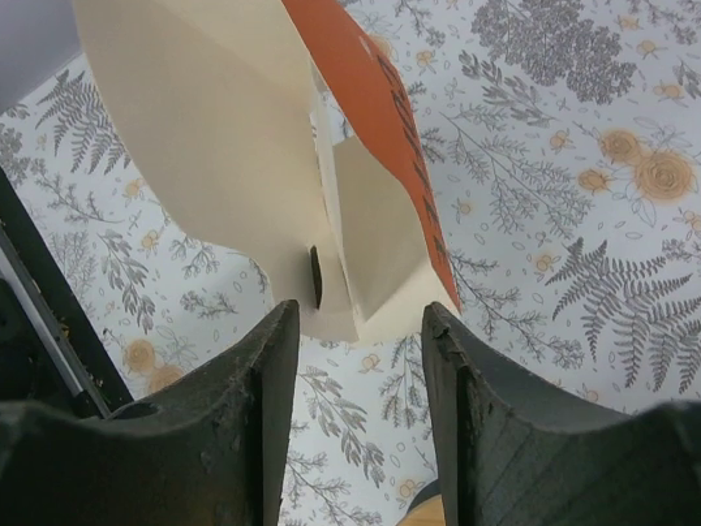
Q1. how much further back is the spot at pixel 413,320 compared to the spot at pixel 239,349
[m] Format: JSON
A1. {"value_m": 0.108}

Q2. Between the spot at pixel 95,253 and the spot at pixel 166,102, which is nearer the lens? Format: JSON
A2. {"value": "spot at pixel 166,102"}

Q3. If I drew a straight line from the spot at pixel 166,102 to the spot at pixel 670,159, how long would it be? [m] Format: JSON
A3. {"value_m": 0.404}

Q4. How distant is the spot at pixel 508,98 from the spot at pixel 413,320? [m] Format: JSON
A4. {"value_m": 0.308}

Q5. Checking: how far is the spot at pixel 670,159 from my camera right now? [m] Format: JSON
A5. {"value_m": 0.408}

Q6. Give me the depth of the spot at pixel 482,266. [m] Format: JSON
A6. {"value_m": 0.418}

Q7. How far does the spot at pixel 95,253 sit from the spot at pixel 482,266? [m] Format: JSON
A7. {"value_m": 0.356}

